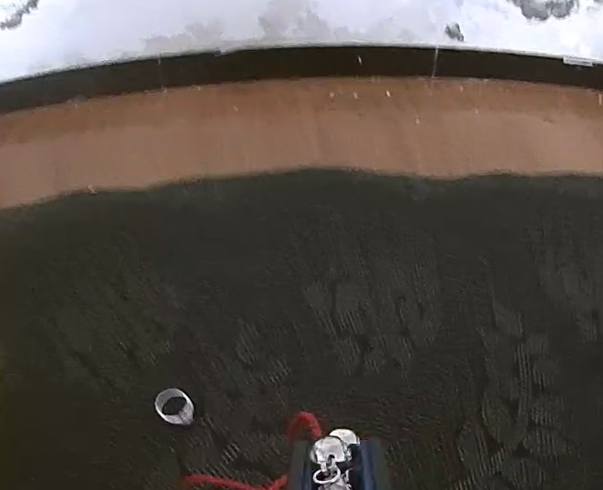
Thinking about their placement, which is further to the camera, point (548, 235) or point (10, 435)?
point (548, 235)

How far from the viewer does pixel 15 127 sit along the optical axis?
4.698 feet

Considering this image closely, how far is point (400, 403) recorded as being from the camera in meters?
0.30

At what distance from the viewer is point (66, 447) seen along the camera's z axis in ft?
0.89

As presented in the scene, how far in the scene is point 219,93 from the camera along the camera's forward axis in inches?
59.73

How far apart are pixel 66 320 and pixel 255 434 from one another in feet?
0.49

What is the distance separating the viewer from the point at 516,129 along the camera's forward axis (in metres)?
1.43

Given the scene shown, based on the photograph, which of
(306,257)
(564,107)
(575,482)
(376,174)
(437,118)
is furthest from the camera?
(564,107)

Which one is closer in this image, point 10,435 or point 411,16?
point 10,435

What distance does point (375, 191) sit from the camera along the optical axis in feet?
1.44

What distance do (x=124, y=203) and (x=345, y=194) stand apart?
0.17 m

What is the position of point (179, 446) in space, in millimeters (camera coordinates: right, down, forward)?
(-65, 104, 275)

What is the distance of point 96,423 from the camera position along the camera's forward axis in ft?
0.93

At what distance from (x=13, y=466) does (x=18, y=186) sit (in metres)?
1.13

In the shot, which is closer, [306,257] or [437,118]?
[306,257]

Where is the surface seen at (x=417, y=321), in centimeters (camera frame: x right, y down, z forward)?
(7.2, 4.7, 34.1)

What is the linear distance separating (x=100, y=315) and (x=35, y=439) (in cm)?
9.4

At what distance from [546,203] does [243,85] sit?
1250 millimetres

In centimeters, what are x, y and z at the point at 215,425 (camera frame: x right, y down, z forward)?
(-4.7, 9.5, 28.5)

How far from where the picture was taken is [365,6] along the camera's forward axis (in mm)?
1457

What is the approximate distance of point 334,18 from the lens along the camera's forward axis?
1.48 metres

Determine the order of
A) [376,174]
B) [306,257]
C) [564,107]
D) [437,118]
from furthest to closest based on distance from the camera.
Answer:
[564,107] > [437,118] > [376,174] > [306,257]

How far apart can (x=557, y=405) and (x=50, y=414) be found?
0.969ft
